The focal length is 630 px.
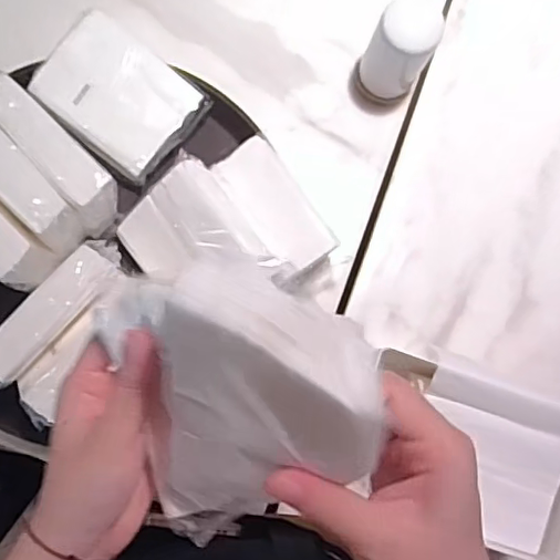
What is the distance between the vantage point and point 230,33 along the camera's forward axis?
1.996 ft

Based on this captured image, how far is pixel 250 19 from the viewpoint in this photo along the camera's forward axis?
2.017 feet

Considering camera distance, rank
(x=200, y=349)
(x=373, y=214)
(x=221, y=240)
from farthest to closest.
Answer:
(x=373, y=214) → (x=221, y=240) → (x=200, y=349)

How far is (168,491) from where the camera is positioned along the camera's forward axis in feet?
1.03

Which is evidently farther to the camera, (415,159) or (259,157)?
(415,159)

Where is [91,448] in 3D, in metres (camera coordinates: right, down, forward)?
(-0.092, 0.082, 0.300)

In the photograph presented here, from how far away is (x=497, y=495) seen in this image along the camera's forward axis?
47.9cm

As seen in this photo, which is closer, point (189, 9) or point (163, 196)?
point (163, 196)

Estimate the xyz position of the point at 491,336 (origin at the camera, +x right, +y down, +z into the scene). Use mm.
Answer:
(194, 53, 580)

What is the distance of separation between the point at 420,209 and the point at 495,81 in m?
0.15

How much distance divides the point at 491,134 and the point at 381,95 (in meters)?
0.11

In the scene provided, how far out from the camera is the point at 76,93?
1.740 ft

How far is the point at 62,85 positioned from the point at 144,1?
142mm

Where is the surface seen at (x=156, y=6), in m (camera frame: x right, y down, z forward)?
(-0.120, -0.263, 0.608)

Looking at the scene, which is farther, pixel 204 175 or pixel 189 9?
pixel 189 9

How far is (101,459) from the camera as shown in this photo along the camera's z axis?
298 mm

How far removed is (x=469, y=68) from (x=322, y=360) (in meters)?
0.51

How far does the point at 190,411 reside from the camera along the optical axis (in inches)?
10.29

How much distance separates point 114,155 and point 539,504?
0.44 m

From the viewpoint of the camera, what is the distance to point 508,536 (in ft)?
1.56

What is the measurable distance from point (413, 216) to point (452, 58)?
0.17 metres

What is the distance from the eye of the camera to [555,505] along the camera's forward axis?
0.47 m

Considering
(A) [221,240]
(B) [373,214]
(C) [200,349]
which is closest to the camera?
(C) [200,349]
